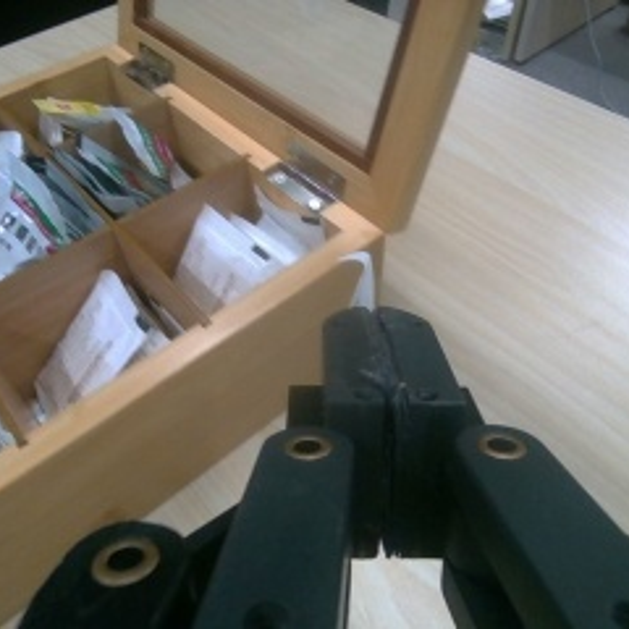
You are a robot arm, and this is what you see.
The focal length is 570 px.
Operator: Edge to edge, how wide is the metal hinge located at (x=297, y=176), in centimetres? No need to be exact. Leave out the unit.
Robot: 2
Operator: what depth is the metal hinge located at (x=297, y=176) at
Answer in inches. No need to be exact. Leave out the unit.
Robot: 10
